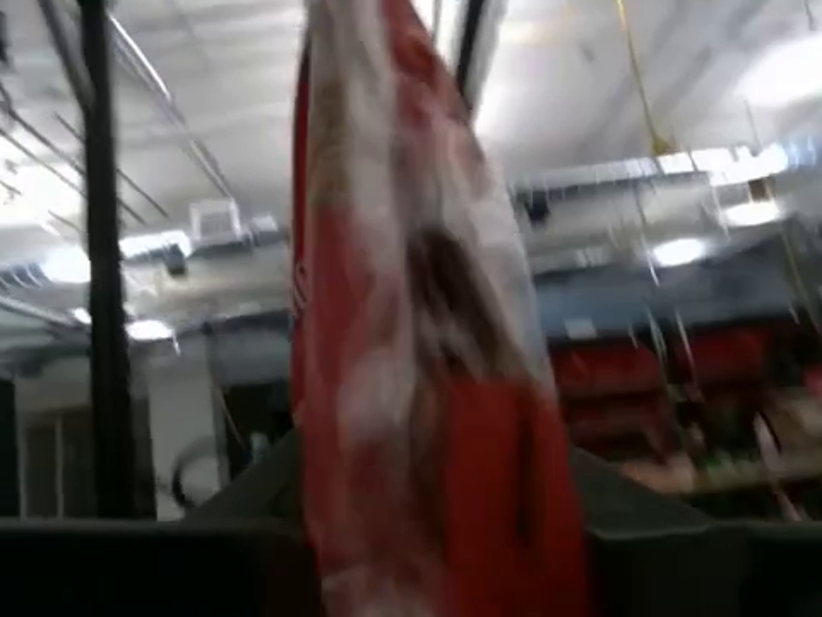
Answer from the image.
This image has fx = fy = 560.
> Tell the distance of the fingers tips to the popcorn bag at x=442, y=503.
1.8in.
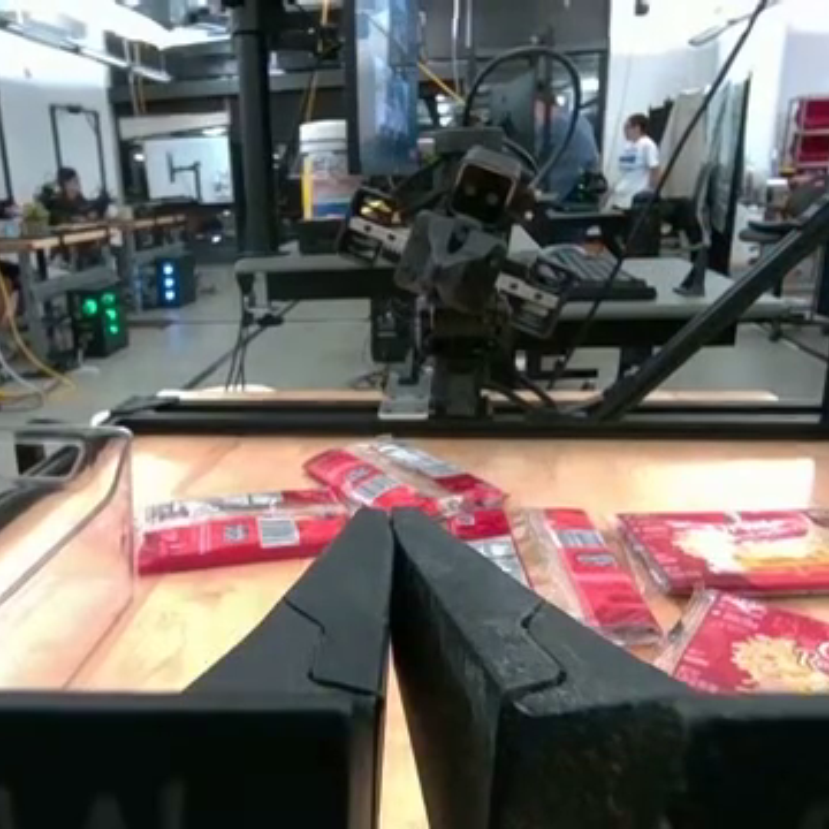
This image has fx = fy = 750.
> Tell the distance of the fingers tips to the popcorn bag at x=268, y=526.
17.4in.
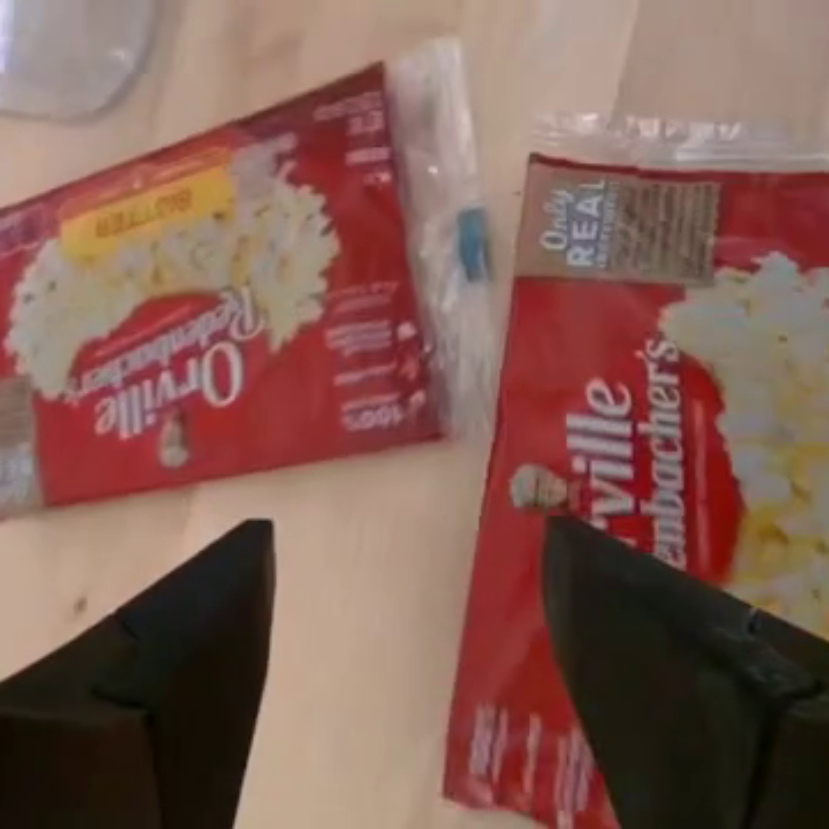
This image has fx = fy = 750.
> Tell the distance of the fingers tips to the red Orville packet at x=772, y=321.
4.0in.
